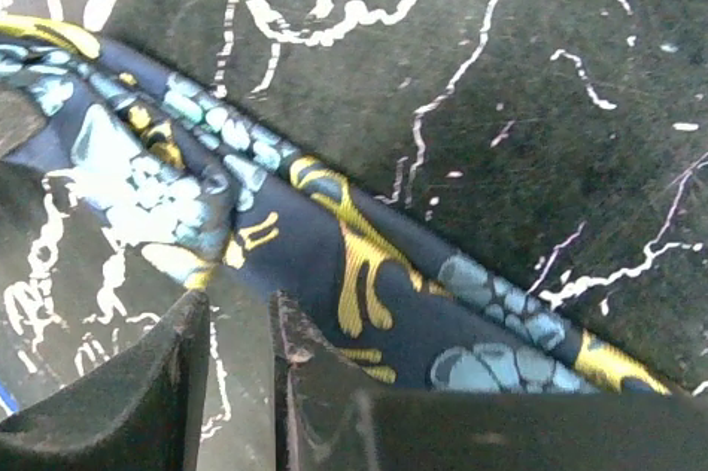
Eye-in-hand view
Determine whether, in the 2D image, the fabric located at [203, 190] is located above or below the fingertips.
above
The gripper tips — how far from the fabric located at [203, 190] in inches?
roughly 1.1 inches
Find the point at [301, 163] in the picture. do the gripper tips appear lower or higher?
lower
